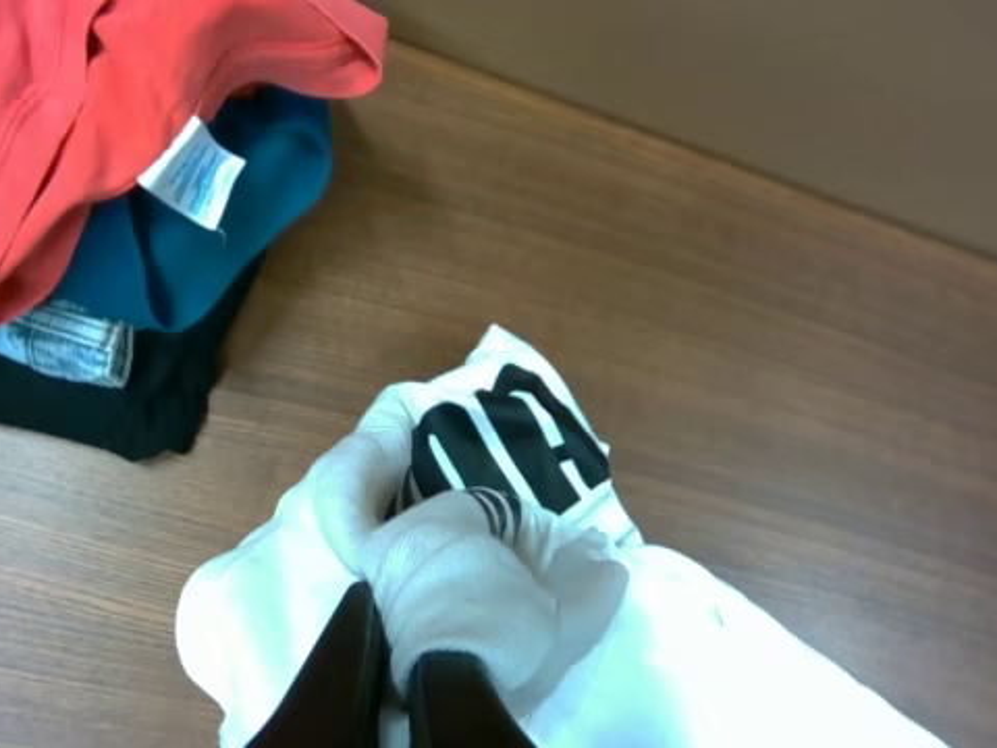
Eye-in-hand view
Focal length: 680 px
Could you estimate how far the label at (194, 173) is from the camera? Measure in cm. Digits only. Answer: 27.6
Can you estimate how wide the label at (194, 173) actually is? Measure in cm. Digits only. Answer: 3.2
